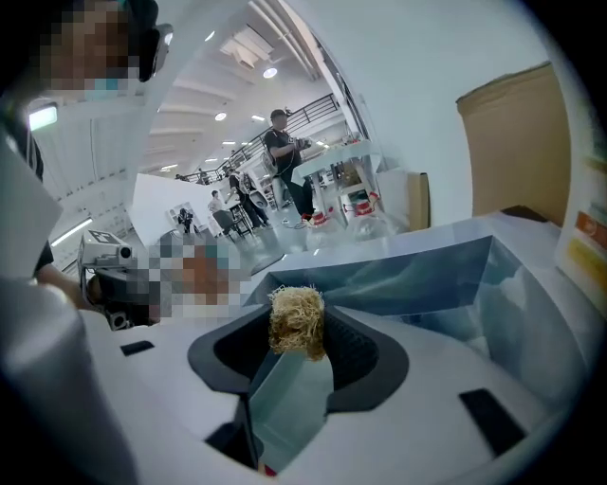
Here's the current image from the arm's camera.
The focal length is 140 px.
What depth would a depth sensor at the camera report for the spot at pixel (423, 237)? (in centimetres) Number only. 15.5
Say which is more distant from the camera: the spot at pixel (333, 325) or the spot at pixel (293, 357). spot at pixel (293, 357)
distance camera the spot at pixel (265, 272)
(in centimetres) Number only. 24.7
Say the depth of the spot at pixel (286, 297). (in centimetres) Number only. 10.3
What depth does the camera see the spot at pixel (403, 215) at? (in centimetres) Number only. 81.4
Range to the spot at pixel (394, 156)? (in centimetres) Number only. 92.2
